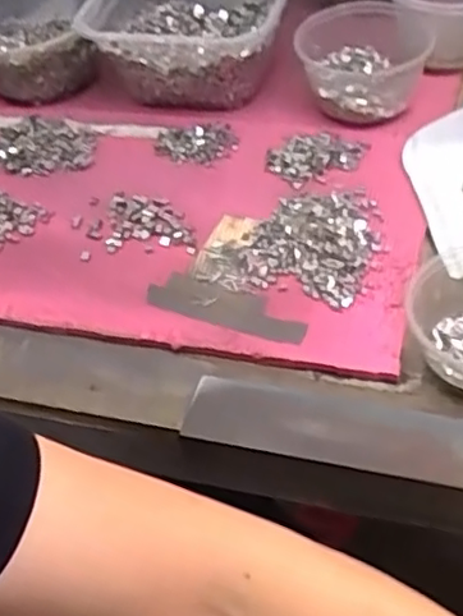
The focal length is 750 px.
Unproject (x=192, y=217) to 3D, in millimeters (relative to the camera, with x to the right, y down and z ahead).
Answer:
(-30, -69, 606)

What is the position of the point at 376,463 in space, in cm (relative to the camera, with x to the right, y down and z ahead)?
(8.7, 9.4, 44.0)

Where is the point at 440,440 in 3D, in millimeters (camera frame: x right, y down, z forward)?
(127, 80, 443)

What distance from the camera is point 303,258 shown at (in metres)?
0.56

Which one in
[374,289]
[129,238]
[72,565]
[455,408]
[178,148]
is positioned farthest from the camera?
[178,148]

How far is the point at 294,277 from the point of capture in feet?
1.79

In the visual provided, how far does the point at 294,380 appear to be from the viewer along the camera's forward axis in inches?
19.71

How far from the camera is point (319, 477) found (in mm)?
453

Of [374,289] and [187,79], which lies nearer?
[374,289]

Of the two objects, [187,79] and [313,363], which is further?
[187,79]

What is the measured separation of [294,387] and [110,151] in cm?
30.4

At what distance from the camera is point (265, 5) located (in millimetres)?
746

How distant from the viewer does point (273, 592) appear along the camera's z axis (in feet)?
0.96

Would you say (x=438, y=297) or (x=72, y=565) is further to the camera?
(x=438, y=297)

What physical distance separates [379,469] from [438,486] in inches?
1.42

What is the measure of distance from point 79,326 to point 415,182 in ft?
0.94

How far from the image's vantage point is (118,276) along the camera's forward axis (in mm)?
572

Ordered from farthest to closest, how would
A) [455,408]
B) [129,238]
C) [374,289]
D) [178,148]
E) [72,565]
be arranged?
1. [178,148]
2. [129,238]
3. [374,289]
4. [455,408]
5. [72,565]

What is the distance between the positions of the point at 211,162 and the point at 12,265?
0.604ft

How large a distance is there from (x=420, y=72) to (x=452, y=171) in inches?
5.35

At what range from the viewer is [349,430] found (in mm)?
458

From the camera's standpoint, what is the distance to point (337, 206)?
1.927 ft

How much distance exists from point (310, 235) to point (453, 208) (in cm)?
11.9
